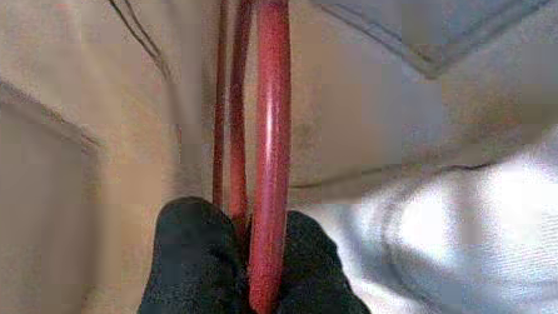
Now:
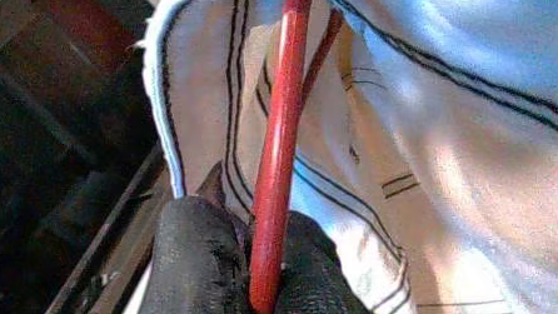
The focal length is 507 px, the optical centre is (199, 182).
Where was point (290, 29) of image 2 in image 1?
moved
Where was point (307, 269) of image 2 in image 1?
on the gripper
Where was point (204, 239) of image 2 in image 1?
on the gripper
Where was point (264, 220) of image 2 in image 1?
moved
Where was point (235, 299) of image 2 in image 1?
on the gripper
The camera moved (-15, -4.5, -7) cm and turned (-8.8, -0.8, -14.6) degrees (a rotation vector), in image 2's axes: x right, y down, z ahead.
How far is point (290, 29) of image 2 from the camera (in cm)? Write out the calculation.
Same point in image 1: it moved, so can't triangulate
Depth ≈ 7.4 cm
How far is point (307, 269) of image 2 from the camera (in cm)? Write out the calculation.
Same point in image 1: it moves with the camera, so can't triangulate
Depth ≈ 7.1 cm
